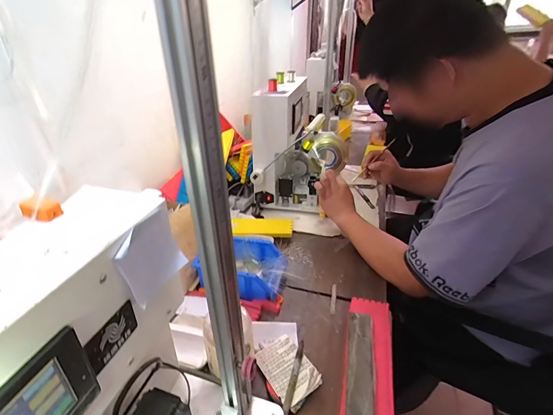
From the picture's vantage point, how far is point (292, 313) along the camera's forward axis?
0.634 meters

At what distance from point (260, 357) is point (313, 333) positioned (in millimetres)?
116

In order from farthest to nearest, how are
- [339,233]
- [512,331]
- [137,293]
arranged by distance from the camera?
[339,233], [512,331], [137,293]

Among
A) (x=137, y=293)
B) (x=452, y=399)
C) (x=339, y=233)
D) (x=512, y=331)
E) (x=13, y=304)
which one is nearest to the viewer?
(x=13, y=304)

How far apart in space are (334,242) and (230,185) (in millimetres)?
356

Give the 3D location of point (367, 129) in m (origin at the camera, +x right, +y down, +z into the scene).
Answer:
(0.439, -0.379, 1.619)

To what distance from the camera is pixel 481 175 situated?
0.527m

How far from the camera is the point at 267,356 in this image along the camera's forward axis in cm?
54.6

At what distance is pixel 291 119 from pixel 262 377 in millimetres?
621

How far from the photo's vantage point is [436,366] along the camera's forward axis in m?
0.792

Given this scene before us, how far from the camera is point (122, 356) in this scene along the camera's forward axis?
0.307 metres

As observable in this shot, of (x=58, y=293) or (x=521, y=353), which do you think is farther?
(x=521, y=353)

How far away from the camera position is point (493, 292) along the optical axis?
0.700m

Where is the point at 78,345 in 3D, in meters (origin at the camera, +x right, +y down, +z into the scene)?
(-0.157, 0.109, 0.242)

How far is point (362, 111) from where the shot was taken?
180.0 cm

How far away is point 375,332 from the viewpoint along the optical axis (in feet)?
1.936

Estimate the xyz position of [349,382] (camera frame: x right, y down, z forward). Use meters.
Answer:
(0.110, 0.269, 0.507)

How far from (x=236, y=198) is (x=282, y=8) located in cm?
119.5

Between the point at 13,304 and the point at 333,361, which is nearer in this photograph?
the point at 13,304

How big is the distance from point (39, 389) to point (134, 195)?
19.5 cm

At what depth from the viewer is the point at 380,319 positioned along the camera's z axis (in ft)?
2.027

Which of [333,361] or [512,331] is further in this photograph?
[512,331]

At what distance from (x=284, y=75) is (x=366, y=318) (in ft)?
2.314
